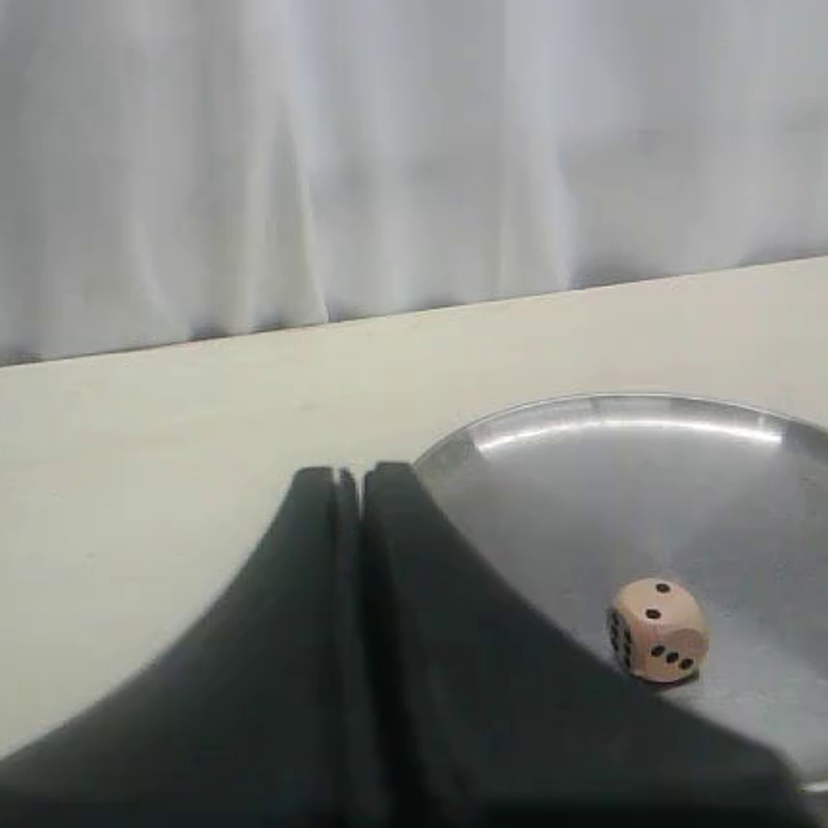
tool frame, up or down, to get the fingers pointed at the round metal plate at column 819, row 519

It's down in the gripper's frame.

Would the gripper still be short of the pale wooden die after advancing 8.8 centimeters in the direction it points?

Yes

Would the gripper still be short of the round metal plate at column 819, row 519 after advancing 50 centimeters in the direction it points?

No

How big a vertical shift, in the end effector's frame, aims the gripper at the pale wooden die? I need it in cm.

Looks like 16.0 centimeters down.

